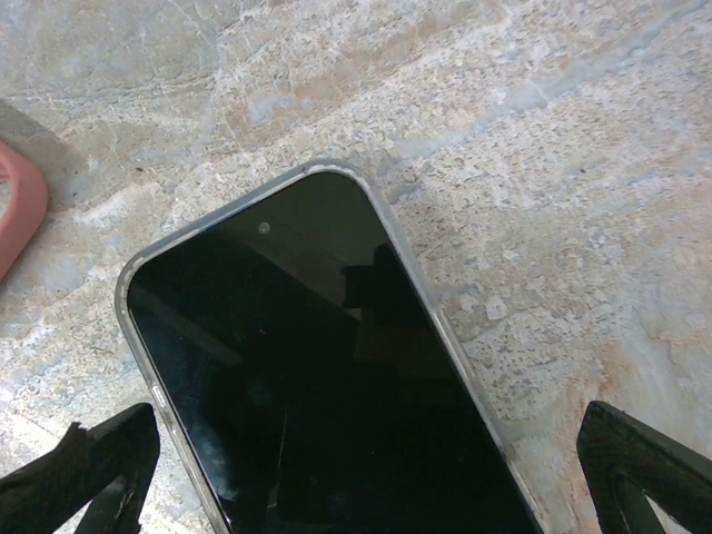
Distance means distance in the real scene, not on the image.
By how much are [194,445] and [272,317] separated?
0.04m

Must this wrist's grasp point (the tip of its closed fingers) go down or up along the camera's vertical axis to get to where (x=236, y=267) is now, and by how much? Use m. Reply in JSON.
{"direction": "up", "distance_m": 0.035}

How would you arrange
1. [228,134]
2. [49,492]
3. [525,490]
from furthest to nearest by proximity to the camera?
[228,134] > [525,490] > [49,492]

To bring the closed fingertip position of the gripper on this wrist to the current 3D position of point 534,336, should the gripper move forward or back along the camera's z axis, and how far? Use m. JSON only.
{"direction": "forward", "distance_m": 0.022}

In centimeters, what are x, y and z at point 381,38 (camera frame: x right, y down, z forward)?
(0.6, -6.6, 12.5)

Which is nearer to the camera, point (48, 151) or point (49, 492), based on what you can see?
point (49, 492)

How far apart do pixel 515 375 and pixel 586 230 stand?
1.73 inches

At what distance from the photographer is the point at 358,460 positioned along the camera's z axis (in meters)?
0.11

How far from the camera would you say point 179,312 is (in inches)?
4.38

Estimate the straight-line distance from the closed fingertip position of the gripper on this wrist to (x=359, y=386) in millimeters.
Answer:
13

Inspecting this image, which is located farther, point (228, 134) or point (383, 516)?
point (228, 134)

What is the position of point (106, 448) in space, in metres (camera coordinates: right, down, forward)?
(-0.045, 0.032, 0.077)

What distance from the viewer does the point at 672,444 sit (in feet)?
0.23

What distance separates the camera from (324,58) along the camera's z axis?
12.5 cm

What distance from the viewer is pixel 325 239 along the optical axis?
10.9cm

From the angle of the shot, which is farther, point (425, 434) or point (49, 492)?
point (425, 434)

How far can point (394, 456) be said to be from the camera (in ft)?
0.35

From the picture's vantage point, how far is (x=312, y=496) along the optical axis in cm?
10.6

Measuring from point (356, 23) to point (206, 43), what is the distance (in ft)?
0.15

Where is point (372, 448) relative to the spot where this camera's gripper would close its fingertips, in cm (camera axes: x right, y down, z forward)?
(0.1, 0.9, 1.1)

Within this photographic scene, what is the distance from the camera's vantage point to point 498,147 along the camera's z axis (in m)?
0.12

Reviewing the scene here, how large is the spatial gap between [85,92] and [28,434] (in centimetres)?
10.1

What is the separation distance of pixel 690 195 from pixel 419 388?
9.1 cm

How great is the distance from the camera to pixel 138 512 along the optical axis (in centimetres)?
8.7

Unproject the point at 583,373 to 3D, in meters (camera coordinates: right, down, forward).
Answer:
(0.060, 0.028, 0.116)

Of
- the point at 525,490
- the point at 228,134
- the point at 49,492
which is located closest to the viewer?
the point at 49,492

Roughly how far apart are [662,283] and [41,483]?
14.1 centimetres
